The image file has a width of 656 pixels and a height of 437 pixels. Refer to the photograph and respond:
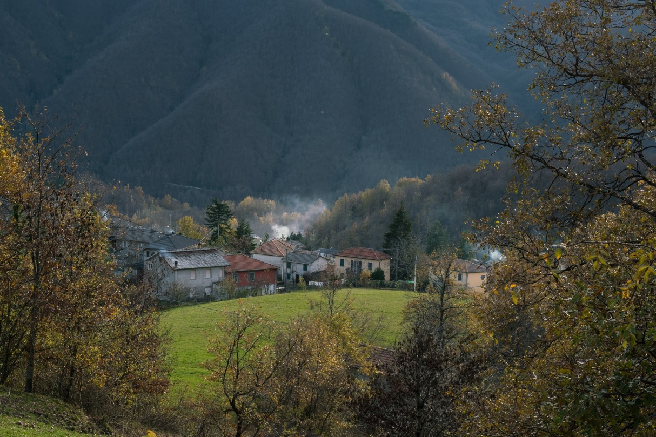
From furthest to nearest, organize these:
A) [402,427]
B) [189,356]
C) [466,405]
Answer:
[189,356] > [402,427] > [466,405]

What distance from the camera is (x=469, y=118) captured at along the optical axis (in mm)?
13097

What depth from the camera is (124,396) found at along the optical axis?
2850 cm

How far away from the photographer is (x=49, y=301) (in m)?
24.7

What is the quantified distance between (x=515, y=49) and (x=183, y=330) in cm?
5559

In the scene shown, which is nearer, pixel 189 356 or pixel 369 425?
pixel 369 425

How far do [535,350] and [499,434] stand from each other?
338 centimetres

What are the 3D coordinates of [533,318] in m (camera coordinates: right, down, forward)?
(7.81, 3.81, 26.58)

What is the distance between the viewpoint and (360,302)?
257 ft

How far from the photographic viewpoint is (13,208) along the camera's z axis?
2864cm

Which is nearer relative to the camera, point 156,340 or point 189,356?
point 156,340

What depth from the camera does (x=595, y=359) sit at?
799 cm

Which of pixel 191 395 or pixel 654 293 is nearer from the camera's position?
pixel 654 293

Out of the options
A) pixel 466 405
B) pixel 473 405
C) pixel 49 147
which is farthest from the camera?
pixel 49 147

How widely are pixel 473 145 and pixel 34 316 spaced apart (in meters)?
18.9

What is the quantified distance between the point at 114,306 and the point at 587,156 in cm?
2234

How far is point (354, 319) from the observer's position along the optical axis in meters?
60.6

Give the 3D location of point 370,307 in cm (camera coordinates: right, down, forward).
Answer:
(463, 981, 7554)

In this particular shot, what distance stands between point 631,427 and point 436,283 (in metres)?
39.5

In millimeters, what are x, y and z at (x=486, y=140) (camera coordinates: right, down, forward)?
(2875, -1442, 12429)

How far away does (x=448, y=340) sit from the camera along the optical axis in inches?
1247

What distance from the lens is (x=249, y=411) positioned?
112ft

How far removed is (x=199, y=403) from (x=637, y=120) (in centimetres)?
3069
